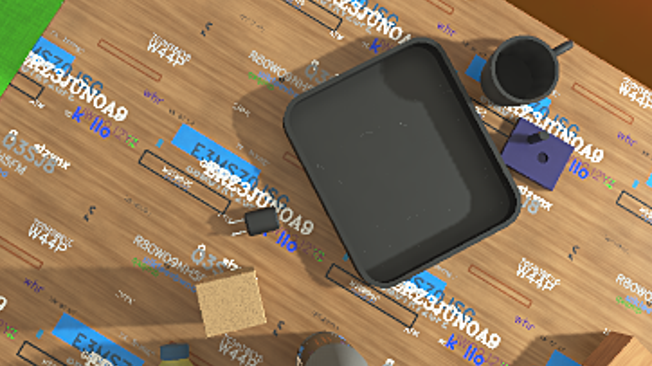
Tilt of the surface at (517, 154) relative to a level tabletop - 0°
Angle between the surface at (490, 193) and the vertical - 90°
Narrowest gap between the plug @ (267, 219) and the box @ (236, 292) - 3.2 centimetres
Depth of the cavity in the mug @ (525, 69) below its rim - 5.6 centimetres
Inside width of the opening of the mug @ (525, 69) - 6.6 centimetres
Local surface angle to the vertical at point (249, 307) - 90°
